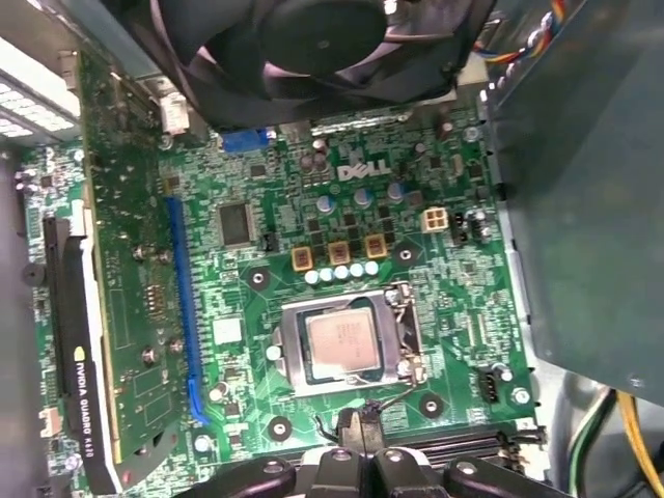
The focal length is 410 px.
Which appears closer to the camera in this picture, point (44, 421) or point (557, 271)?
point (557, 271)

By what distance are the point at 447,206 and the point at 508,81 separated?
6.4 centimetres

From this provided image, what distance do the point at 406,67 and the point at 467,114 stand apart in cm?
7.7

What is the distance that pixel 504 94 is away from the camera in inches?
7.79

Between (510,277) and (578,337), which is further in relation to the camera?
(510,277)

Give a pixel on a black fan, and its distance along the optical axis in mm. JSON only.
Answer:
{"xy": [312, 42], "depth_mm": 115}

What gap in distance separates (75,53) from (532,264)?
0.213m

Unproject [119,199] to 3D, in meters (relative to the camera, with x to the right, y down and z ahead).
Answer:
(-0.081, -0.021, 0.157)

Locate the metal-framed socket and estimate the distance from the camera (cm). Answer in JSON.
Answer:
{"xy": [295, 357], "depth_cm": 20.2}

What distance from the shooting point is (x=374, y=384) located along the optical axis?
0.653 ft

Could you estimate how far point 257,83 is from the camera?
0.477ft

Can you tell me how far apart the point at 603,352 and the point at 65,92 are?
0.242 meters

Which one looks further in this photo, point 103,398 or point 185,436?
point 185,436

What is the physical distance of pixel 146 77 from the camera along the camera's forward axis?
178mm

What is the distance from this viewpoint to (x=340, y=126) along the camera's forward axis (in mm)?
214

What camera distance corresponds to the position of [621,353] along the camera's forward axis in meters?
0.140

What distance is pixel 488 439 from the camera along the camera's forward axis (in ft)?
0.634

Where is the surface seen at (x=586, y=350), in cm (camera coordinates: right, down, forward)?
(10.2, 3.8, 16.2)

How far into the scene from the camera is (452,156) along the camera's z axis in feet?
0.686

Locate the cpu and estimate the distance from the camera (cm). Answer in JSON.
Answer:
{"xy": [342, 342], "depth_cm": 19.9}
